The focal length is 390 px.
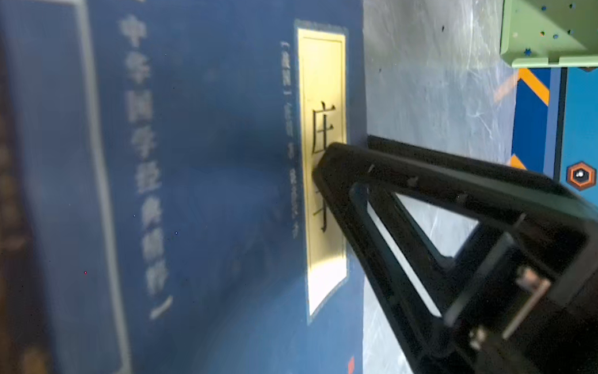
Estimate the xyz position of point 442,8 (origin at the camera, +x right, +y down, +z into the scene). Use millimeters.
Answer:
(103, -120, 259)

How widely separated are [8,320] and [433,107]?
0.817ft

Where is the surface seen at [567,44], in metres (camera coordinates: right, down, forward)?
(0.319, -0.158, 0.422)

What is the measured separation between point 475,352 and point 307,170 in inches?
2.85

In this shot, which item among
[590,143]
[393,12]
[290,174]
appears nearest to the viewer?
[290,174]

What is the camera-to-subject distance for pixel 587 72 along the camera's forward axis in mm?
633

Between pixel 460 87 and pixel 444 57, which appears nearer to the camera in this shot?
pixel 444 57

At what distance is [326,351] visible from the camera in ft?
0.557

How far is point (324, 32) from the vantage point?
13.9 cm

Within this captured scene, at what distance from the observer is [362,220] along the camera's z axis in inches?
5.39

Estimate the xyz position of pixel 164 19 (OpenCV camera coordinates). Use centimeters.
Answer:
(-2.8, -3.4, 8.1)

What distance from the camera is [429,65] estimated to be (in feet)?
0.816

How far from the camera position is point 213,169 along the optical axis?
99mm

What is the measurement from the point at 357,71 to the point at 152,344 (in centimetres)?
12.1

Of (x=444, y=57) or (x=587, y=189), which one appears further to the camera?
(x=587, y=189)

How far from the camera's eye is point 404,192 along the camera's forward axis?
12.4cm

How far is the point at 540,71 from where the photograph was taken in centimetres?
67.2

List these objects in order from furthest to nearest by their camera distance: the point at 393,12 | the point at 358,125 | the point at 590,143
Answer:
the point at 590,143, the point at 393,12, the point at 358,125

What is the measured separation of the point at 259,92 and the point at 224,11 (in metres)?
0.023

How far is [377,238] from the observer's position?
0.137 meters

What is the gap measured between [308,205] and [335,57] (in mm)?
55

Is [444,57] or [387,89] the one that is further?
[444,57]

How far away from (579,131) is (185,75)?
2.489ft
